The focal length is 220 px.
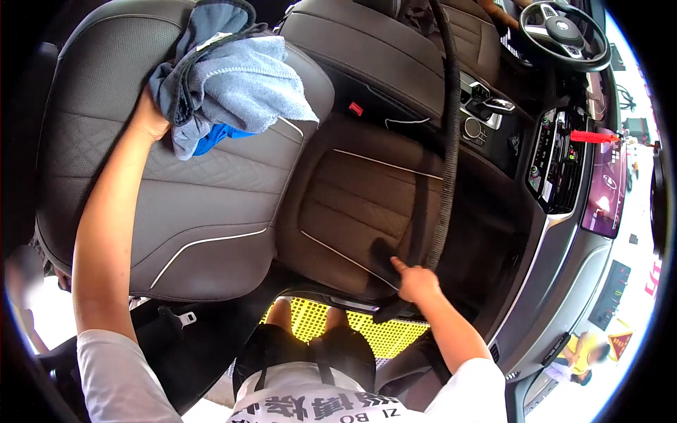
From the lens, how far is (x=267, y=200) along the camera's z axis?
54.6cm

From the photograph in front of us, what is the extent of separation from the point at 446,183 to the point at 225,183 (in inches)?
19.65

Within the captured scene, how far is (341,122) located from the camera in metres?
0.62

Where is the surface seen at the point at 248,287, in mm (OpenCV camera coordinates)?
(-192, 178, 431)

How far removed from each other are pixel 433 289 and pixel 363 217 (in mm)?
306

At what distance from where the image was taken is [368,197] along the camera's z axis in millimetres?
636

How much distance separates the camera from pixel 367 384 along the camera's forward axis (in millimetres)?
746

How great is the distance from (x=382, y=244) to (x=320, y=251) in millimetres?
191

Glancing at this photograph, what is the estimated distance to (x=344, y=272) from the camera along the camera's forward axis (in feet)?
2.15

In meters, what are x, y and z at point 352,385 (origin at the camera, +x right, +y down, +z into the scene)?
(0.043, 0.435, 0.399)

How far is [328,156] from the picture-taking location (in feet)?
2.12

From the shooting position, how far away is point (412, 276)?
44.9 cm

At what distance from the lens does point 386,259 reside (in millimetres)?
645

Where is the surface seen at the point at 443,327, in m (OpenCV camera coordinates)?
(0.206, 0.230, 0.331)

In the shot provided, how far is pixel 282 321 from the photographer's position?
81.4 cm

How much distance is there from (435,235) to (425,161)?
217 millimetres
